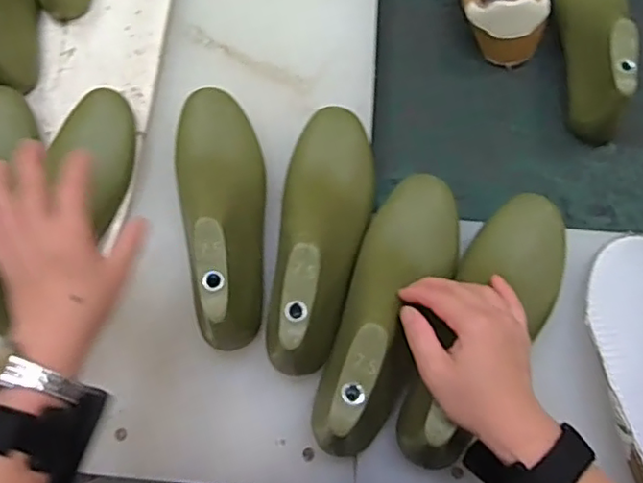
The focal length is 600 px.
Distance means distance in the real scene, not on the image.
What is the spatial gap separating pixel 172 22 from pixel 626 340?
534 millimetres

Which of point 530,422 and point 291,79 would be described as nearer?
point 530,422

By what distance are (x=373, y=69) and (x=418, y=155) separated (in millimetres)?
101

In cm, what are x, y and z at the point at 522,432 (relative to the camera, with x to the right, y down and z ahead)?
(12.5, 11.9, 38.9)

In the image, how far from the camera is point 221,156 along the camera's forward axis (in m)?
0.53

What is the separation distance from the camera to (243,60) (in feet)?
2.04

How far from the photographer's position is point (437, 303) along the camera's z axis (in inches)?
16.97

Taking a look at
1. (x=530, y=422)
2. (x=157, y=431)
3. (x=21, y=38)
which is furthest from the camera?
(x=21, y=38)

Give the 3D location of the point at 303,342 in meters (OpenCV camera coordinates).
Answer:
(-0.014, 0.075, 0.453)

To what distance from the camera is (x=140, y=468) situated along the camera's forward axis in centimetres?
48.4

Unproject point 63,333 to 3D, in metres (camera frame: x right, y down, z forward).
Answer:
(-0.160, 0.057, 0.365)

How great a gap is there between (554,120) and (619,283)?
0.709ft

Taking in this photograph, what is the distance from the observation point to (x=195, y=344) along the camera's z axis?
51.9cm

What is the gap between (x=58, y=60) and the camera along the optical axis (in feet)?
2.04

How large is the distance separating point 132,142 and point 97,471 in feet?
0.97

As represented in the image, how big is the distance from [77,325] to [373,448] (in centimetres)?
25.7

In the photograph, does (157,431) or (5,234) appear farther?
(157,431)

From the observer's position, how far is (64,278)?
0.38 meters

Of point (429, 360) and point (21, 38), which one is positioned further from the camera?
point (21, 38)

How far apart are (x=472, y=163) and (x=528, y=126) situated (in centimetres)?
8.1

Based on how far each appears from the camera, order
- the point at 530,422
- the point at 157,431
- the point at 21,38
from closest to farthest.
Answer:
the point at 530,422 → the point at 157,431 → the point at 21,38

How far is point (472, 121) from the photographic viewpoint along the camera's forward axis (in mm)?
656

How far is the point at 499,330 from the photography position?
0.40m
